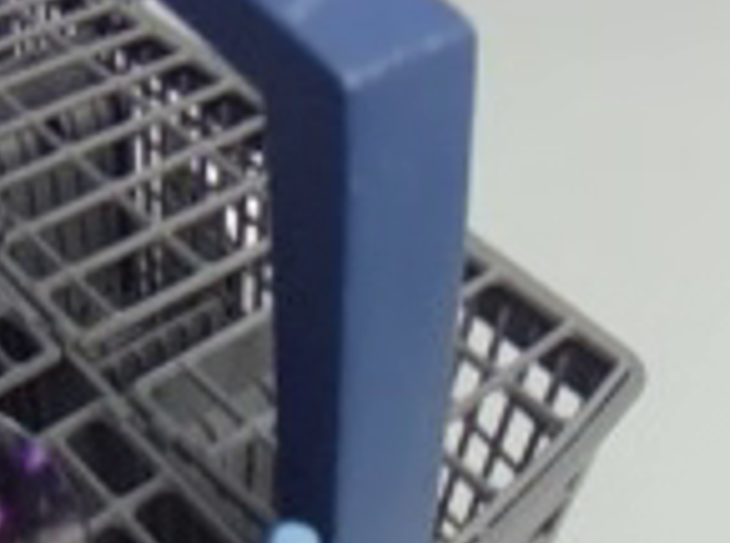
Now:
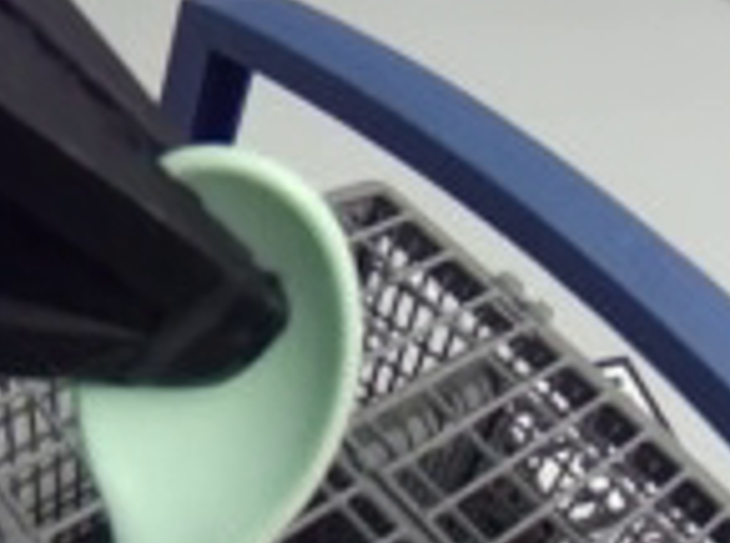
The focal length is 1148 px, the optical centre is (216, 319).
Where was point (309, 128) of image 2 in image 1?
out of view
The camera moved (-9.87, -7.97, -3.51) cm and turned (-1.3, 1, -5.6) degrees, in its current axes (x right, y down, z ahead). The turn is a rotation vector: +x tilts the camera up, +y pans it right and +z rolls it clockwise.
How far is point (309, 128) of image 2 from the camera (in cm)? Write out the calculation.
Same point in image 1: out of view, so can't triangulate
Depth ≈ 53.7 cm
